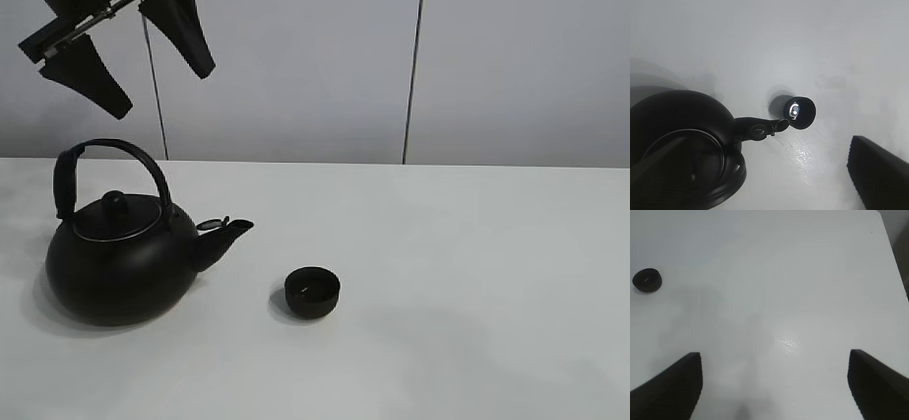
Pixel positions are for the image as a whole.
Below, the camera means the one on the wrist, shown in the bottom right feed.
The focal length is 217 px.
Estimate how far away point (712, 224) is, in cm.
50.9
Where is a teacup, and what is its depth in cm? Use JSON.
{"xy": [647, 280], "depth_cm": 40.8}
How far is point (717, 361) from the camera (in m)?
0.352
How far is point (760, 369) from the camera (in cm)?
34.9
